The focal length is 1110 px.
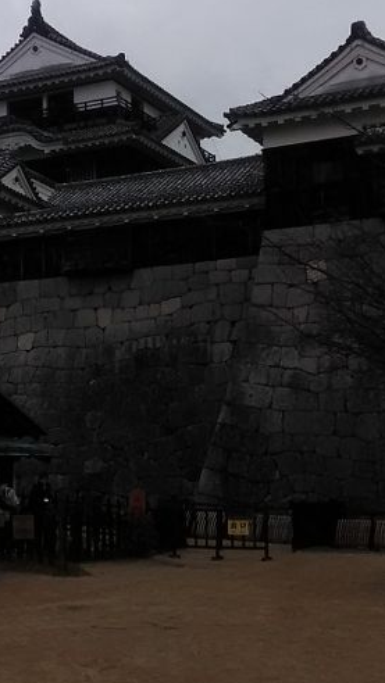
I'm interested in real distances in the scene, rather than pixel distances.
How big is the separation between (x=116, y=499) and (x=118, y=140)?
1375 cm

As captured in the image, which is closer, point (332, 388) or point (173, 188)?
point (332, 388)

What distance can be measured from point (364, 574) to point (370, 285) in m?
3.90

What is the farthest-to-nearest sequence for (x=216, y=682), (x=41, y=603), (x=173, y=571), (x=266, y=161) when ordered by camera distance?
(x=266, y=161)
(x=173, y=571)
(x=41, y=603)
(x=216, y=682)

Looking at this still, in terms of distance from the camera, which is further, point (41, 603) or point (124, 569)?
point (124, 569)

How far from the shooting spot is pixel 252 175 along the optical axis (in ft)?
88.0

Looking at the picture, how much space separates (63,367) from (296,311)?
636cm

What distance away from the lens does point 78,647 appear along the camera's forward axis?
32.9 ft

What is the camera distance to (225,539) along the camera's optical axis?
20823mm

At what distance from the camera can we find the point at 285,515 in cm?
2235

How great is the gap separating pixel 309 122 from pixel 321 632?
16.0 meters

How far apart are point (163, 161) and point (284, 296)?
454 inches

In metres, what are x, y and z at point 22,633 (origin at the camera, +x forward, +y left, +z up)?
(10.89, 1.66, -2.86)

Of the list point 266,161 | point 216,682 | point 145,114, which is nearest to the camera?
point 216,682

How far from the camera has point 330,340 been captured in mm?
17398

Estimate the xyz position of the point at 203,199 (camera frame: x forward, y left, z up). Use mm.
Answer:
(26416, -258, 3398)

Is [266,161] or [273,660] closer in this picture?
[273,660]

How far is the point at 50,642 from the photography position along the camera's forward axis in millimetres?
10315

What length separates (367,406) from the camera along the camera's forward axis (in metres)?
23.6

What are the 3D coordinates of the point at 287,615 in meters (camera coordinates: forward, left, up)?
(11.68, -0.97, -2.83)

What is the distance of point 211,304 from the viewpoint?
26.4 metres

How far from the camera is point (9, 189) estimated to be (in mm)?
28582

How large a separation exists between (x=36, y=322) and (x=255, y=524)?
985cm
